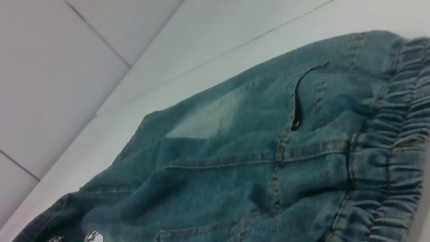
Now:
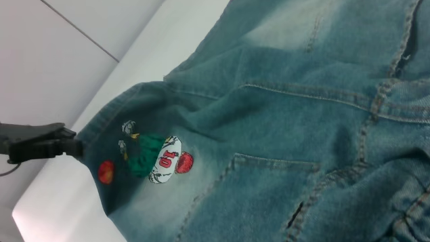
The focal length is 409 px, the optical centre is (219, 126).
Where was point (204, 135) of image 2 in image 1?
[128, 224]
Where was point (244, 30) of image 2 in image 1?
[161, 133]
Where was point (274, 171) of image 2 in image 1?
[199, 236]
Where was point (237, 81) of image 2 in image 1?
[158, 167]
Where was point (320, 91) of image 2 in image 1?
[232, 159]
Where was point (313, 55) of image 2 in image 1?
[224, 136]
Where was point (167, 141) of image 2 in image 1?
[86, 238]
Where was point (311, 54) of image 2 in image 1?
[222, 135]
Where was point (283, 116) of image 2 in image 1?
[203, 188]
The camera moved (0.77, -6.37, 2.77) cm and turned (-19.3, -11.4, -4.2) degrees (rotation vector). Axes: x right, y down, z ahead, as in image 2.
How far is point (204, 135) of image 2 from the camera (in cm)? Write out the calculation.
Match in image 1: (128, 224)
Lens distortion: small
With the camera's turn undone = (128, 224) rotated by (19.3, 11.4, 4.2) degrees = (211, 80)
Shift in y = 80 − 135 = -55 px
Pixels from centre = 80 − 126 = -46 px
Depth = (focal length × move down − pixels from centre × move ahead) / shift = (409 × (-6.37) − (-46) × 2.77) / (-55) = (-2605.33 − (-127.42)) / (-55) = -2477.91 / (-55) = 45.1 cm
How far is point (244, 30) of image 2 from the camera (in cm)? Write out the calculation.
Match in image 1: (161, 133)
Lens distortion: small
With the camera's turn undone = (161, 133) rotated by (19.3, 11.4, 4.2) degrees = (248, -11)
Shift in y = -11 − 30 = -41 px
Pixels from centre = -11 − 126 = -137 px
Depth = (focal length × move down − pixels from centre × move ahead) / shift = (409 × (-6.37) − (-137) × 2.77) / (-41) = (-2605.33 − (-379.49)) / (-41) = -2225.84 / (-41) = 54.3 cm
